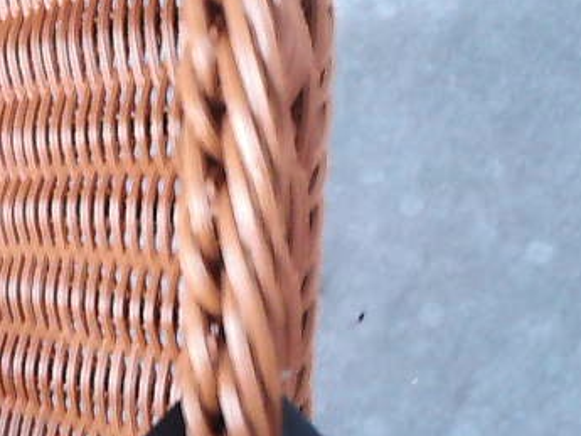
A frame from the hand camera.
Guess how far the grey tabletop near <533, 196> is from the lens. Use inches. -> Somewhere near 14.0 in.
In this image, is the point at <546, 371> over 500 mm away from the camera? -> No
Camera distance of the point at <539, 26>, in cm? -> Depth: 38.0 cm.
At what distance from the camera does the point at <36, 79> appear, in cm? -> The depth is 21.6 cm.
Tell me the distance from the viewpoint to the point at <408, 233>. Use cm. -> Somewhere near 37.0 cm.
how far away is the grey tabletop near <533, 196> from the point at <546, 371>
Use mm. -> It's about 80 mm.
